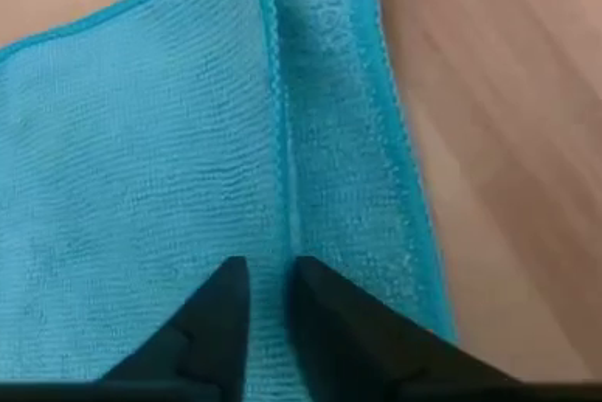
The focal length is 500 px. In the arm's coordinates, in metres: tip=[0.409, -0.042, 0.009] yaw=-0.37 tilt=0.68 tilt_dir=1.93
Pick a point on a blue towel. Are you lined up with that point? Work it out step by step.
Blue towel: pixel (174, 137)
Going straight down, the gripper lands at: (306, 271)
Offset right in the picture ≈ -0.033 m
Offset up in the picture ≈ 0.035 m
Picture right, in the arm's axes = (cos(yaw), sin(yaw)) = (cos(-0.37), sin(-0.37)) = (0.932, -0.362)
Picture up, in the arm's axes = (-sin(yaw), cos(yaw)) = (0.362, 0.932)
Move = offset right × picture right + offset up × picture up = -0.033 × (0.932, -0.362) + 0.035 × (0.362, 0.932) = (-0.018, 0.045) m
Target = tip + move = (0.409, -0.042) + (-0.018, 0.045) = (0.391, 0.003) m
Distance to move = √((-0.018)² + 0.045²) = 0.048 m
Lined up (within 0.02 m)? 0.048 ≥ 0.02, so no
